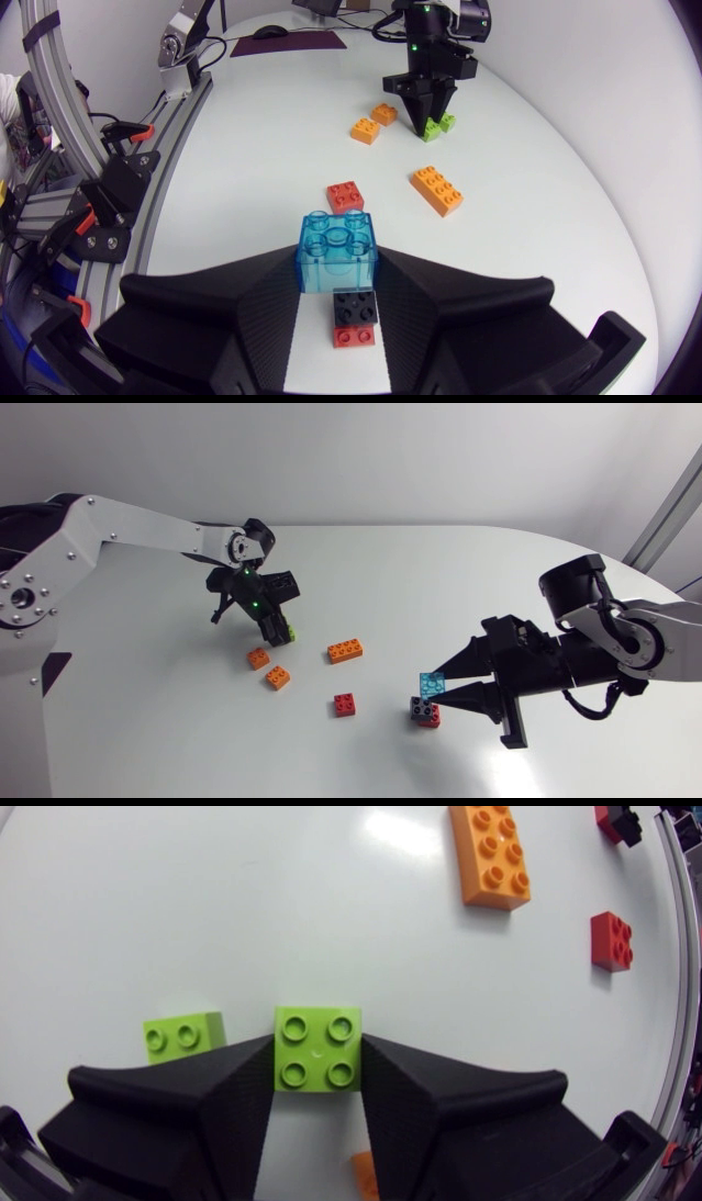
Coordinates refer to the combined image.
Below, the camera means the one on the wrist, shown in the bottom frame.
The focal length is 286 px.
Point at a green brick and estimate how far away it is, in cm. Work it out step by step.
Location: (317, 1047)
Opposite edges: (317, 1006), (317, 1092)
Size in the image = 1092 − 1006 = 86 px
Physical size ≈ 3.2 cm
Depth = focal length × physical size / size in the image = 286 × 3.2 / 86 = 10.6 cm
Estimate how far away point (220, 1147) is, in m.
0.044
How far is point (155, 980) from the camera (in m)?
0.127
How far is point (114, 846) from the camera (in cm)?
14.0
